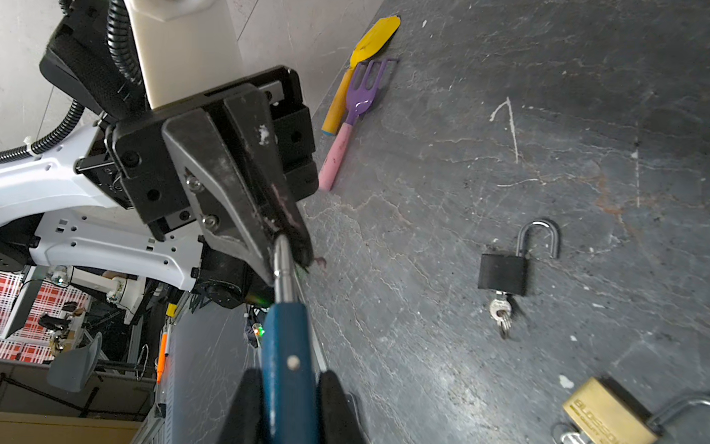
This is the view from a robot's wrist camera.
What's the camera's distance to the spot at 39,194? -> 25.4 cm
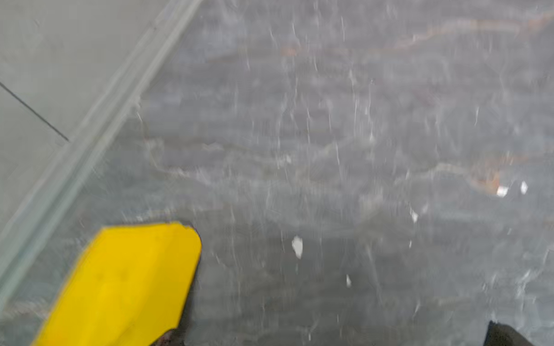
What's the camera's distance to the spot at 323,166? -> 20.1 cm
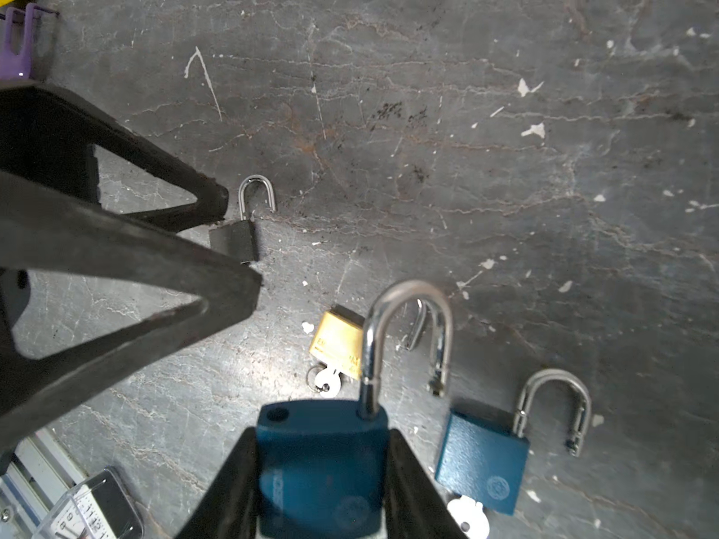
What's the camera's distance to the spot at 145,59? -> 24.4 cm
